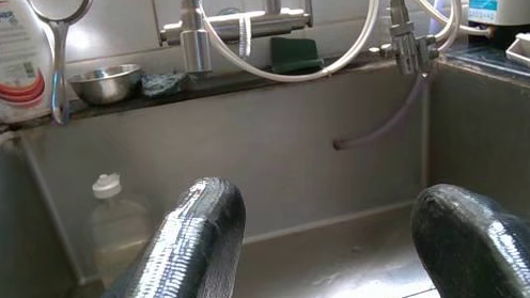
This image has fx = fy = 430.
Panning which way, left or right, would carry the small bowl seen at (105,85) out of view before it ever reaches the centre? right
If the arm reached for the image centre instead of the red-capped dish-soap bottle seen at (3,53), which way would it be off from the red-capped dish-soap bottle seen at (3,53), right or left? right
